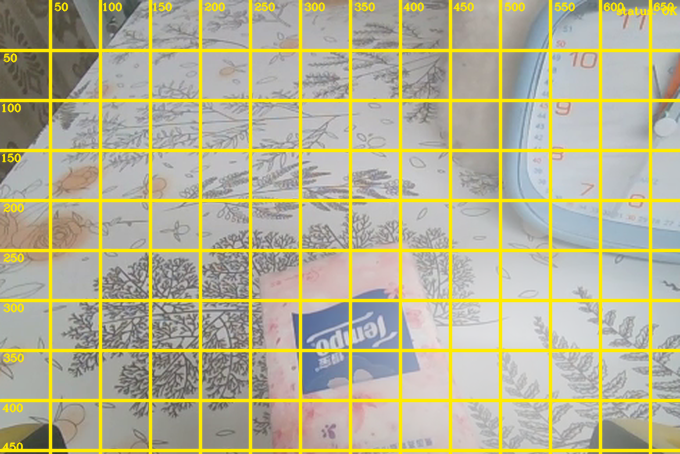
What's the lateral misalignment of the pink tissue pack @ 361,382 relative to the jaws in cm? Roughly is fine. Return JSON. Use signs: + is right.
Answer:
{"right_cm": 1}
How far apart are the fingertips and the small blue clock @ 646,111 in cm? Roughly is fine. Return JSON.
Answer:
{"result_cm": 14}
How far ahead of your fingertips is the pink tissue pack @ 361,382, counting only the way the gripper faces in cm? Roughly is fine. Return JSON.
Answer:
{"result_cm": 5}
